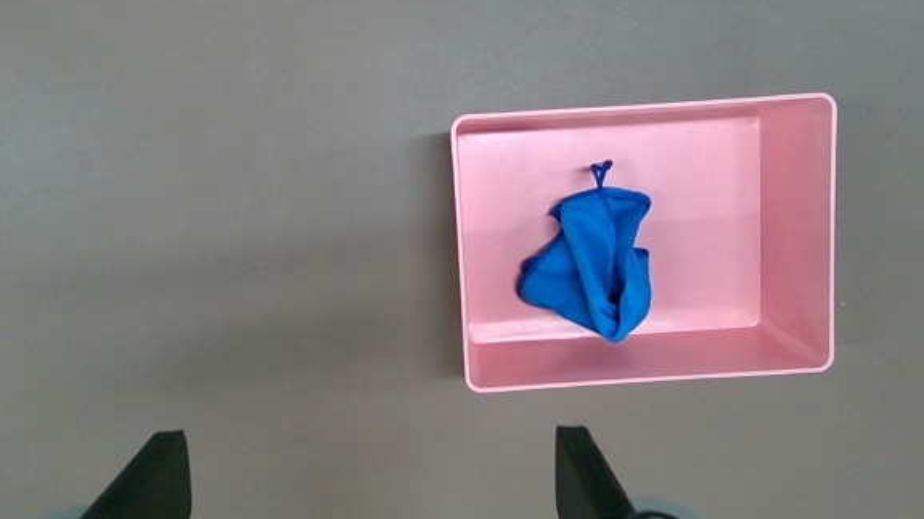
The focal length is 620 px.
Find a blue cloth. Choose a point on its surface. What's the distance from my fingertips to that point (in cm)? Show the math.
Where the fingertips would meet: at (372, 439), depth ~ 16.4 cm
Blue cloth: at (595, 264), depth ~ 57.2 cm
Ahead = object depth - fingertip depth = 57.2 - 16.4 = 40.8 cm
Right of the fingertips ~ 17.8 cm
Down from the fingertips ~ -1.3 cm
Total distance = sqrt(ahead**2 + right**2 + down**2) = sqrt(40.8**2 + 17.8**2 + (-1.3)**2) = 44.5 cm
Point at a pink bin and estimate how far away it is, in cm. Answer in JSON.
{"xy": [707, 211], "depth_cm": 61.8}
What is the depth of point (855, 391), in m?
0.638
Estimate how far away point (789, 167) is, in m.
0.569
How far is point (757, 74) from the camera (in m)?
0.602
